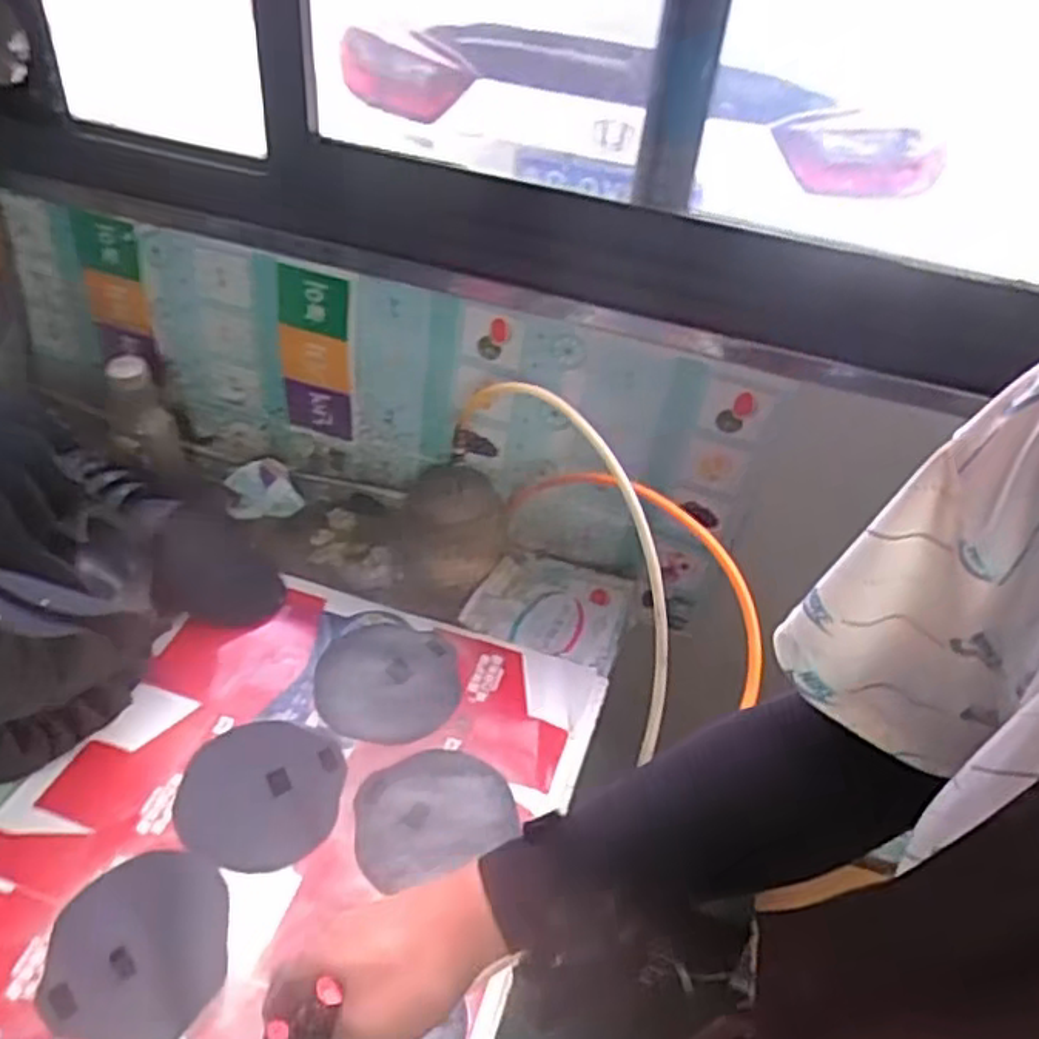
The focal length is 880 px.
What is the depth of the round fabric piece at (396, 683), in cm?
91.4
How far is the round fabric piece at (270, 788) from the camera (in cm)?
80.7
